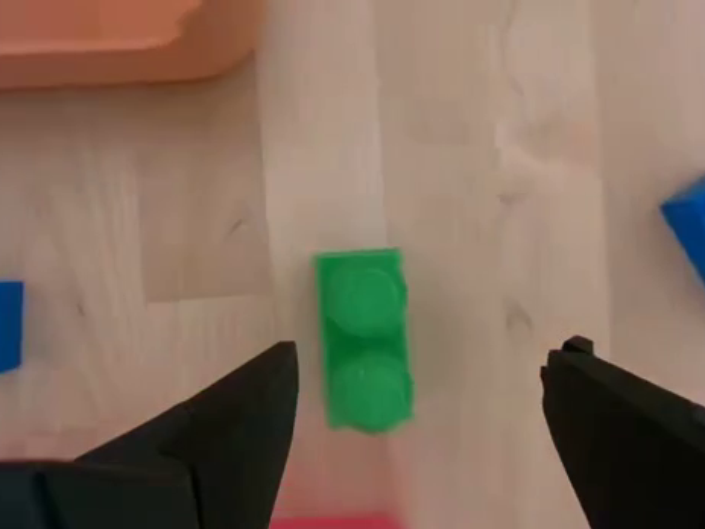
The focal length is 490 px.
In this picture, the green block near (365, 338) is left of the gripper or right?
Left.

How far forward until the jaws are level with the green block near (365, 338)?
0.045 metres.

